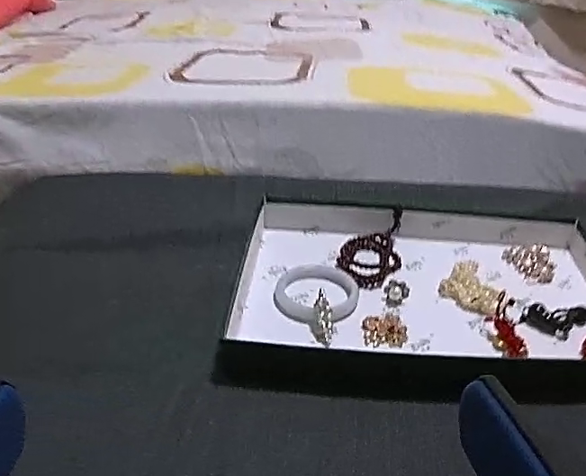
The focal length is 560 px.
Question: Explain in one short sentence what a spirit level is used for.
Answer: A spirit level shows whether a surface is truly horizontal or vertical.

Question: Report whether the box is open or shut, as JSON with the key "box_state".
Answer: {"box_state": "open"}

Question: Answer this for the image: the surface at <358, 13> closer to the camera than the surface at <555, 170>? Return a boolean.
Answer: false

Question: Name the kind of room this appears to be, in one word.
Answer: Bedroom

Question: Can you tell me whether the point seen at <154, 462> or the bed seen at <244, 85> is closer to the camera?
Answer: point seen at <154, 462>

Question: Could you tell me how far apart the bed seen at <244, 85> and the point seen at <154, 462> really are, in m? Number only.
Answer: 0.576

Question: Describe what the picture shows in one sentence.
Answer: A shallow box with a white interior holds a white bangle, dark beads and other small ornaments on a dark surface, with a patterned bed cover behind it and blue gripper tips at the lower edges.

